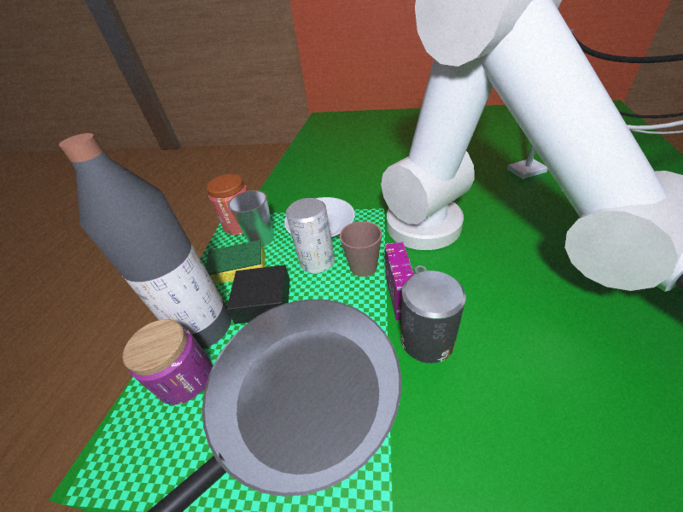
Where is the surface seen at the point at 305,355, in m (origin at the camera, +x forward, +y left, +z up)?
(0.462, 0.052, -0.141)

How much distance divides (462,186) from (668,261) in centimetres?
27.9

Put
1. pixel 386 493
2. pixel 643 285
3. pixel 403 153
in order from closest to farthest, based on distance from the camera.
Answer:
pixel 386 493
pixel 643 285
pixel 403 153

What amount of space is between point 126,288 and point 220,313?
156.3 cm

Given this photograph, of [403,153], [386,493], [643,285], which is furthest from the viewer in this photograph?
[403,153]

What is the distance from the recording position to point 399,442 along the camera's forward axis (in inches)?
14.69

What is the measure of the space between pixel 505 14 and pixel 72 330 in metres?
1.994

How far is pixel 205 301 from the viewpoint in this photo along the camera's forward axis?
0.454m

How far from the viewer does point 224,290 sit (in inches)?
22.74

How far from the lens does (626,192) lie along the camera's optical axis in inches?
14.38

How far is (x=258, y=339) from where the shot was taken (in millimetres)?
469

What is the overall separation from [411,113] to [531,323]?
841mm

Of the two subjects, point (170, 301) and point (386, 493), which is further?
point (170, 301)

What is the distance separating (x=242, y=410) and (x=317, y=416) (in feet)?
0.322

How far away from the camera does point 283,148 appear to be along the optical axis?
9.164ft

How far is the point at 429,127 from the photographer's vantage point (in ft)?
1.511

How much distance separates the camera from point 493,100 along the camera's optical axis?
1.044 meters

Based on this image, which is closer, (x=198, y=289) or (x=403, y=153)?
(x=198, y=289)

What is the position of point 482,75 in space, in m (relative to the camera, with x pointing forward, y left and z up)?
(0.389, -0.169, 0.216)

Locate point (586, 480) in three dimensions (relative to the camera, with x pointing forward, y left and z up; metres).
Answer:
(0.329, -0.249, -0.228)

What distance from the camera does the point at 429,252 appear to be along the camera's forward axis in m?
0.594

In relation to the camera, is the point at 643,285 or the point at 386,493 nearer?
the point at 386,493

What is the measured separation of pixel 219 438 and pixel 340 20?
110.6 cm
